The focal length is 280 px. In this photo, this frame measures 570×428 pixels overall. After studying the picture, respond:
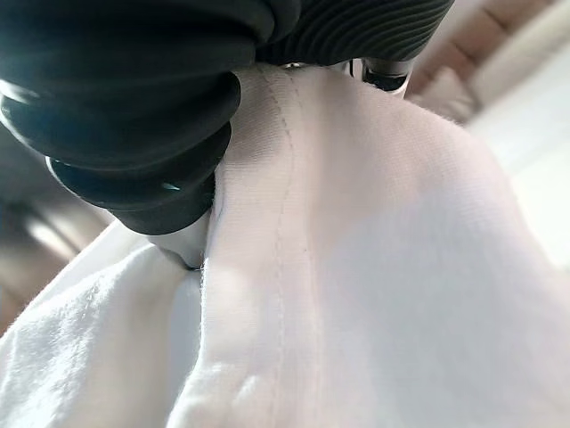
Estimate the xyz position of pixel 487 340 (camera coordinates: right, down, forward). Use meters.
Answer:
(0.052, 0.028, 0.069)

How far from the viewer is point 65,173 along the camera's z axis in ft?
0.220

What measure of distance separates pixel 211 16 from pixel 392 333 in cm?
8.4

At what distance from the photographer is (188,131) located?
0.053 metres

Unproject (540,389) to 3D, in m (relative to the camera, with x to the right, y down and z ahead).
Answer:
(0.059, 0.036, 0.061)

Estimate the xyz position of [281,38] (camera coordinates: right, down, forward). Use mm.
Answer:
(2, -42, 64)

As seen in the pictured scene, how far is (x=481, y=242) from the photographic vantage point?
0.072 metres

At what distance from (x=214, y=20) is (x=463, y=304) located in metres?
0.086

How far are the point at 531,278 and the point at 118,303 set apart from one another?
104 mm

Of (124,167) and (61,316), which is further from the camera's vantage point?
(61,316)

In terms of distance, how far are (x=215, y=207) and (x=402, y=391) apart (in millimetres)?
64

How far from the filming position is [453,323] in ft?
0.238

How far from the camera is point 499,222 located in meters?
0.070

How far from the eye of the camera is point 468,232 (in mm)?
72

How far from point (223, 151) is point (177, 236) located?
0.024 meters

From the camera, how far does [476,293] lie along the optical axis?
7.2 centimetres

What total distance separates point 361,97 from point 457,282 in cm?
5.4

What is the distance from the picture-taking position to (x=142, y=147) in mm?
58

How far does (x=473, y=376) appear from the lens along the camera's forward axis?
6.7 centimetres

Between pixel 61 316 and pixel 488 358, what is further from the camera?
pixel 61 316

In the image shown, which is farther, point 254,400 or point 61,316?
point 61,316
